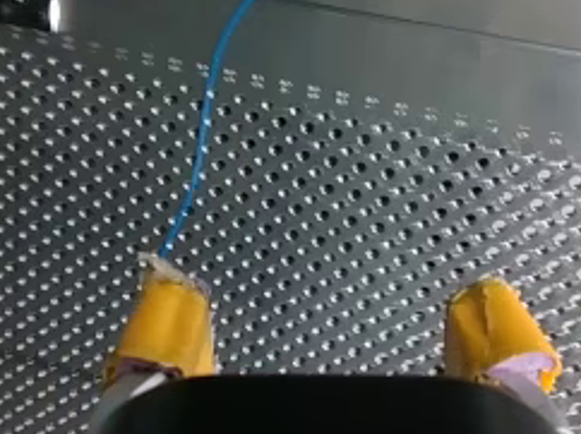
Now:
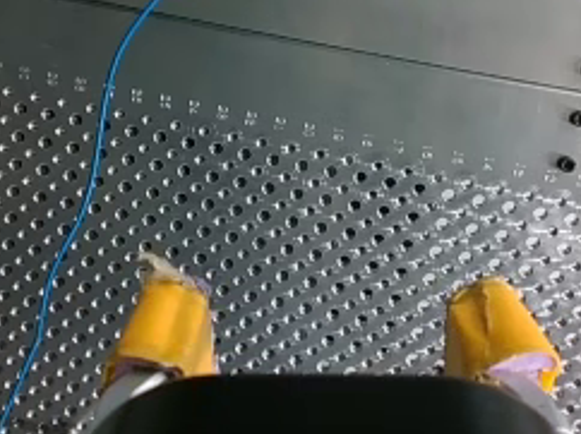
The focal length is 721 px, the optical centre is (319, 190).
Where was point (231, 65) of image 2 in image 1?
[323, 45]
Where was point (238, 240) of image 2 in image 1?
[330, 218]
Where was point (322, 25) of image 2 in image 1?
[417, 3]
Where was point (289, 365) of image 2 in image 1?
[379, 337]
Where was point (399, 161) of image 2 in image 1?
[493, 142]
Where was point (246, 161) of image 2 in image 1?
[337, 140]
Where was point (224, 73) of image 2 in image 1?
[316, 53]
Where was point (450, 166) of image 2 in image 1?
[547, 147]
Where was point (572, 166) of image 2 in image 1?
out of view
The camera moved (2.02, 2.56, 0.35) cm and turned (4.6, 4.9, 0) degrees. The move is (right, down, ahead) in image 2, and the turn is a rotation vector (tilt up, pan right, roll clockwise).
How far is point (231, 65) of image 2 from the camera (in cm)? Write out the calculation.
Same point in image 1: (323, 45)
Lens distortion: small
Corrected for the turn = (323, 45) rotated by (-4.6, -4.9, 0) degrees = (262, 104)
Parallax in y = 104 - 65 = 39 px
Pixels from centre = 104 - 190 = -86 px
Depth = (focal length * move down - pixels from centre * move ahead) / parallax = (721 * 2.56 - (-86) * 0.35) / 39 = (1845.76 - (-30.1)) / 39 = 1875.86 / 39 = 48.1 cm
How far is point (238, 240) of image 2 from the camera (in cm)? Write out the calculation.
Same point in image 1: (330, 218)
Lens distortion: small
Corrected for the turn = (330, 218) rotated by (-4.6, -4.9, 0) degrees = (268, 276)
Parallax in y = 276 - 240 = 36 px
Pixels from centre = 276 - 190 = 86 px
Depth = (focal length * move down - pixels from centre * move ahead) / parallax = (721 * 2.56 - 86 * 0.35) / 36 = (1845.76 - 30.1) / 36 = 1815.66 / 36 = 50.4 cm
